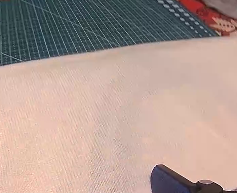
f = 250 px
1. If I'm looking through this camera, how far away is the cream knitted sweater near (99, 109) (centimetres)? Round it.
19
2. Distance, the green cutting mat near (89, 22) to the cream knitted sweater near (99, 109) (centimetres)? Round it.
17
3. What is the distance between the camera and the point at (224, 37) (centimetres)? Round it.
30
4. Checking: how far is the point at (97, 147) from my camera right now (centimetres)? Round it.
16
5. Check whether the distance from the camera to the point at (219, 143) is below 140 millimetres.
no
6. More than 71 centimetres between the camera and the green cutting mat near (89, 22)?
no
